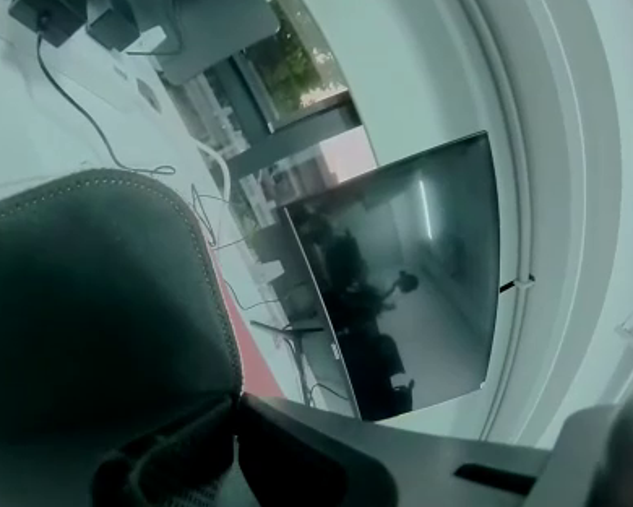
| point (362, 202) camera range (centimeters) | 39.1 |
| depth to point (452, 160) (centimeters) | 38.3 |
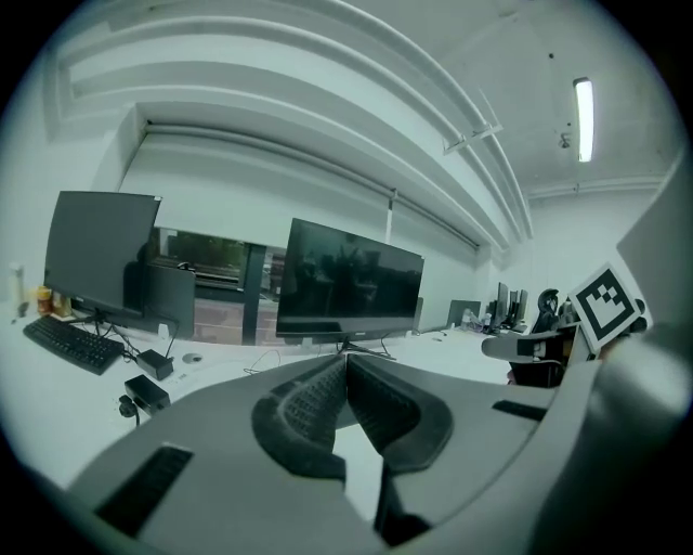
| point (483, 321) camera range (centimeters) | 147.8 |
| depth to point (471, 199) (centimeters) | 135.8 |
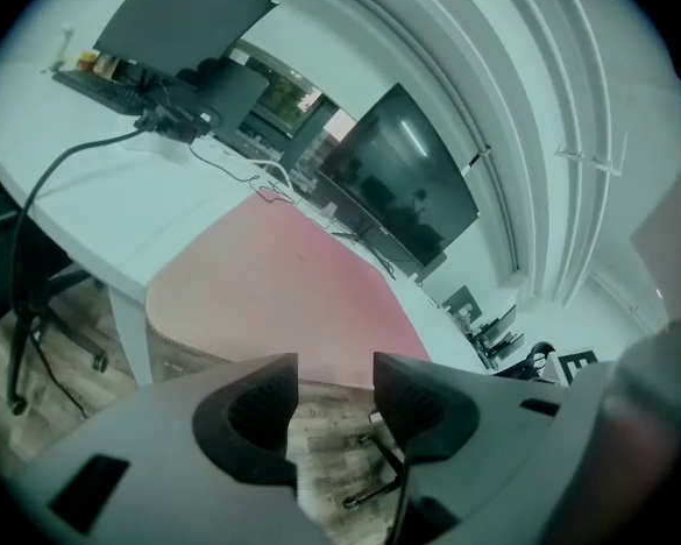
| point (327, 224) camera range (centimeters) | 59.0 |
| depth to point (291, 216) (centimeters) | 38.8 |
